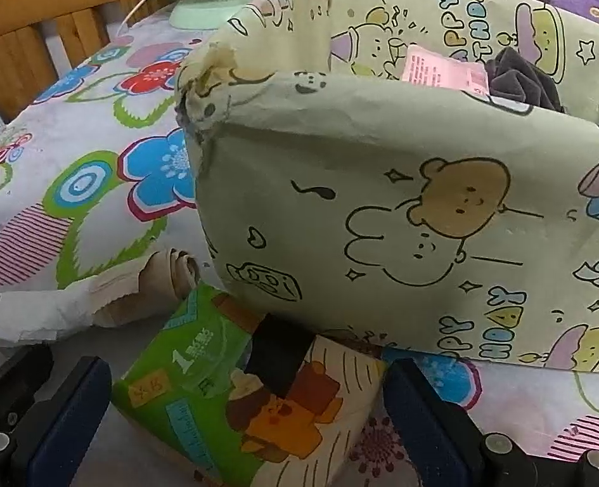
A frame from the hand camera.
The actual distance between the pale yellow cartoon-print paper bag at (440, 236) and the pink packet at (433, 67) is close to 4.0 inches.
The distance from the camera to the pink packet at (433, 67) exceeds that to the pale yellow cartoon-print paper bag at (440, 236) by 2.5 inches.
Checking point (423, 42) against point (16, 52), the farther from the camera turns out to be point (16, 52).
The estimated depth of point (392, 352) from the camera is 5.3 inches.
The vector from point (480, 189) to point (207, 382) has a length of 3.4 inches.
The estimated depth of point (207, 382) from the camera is 4.2 inches.
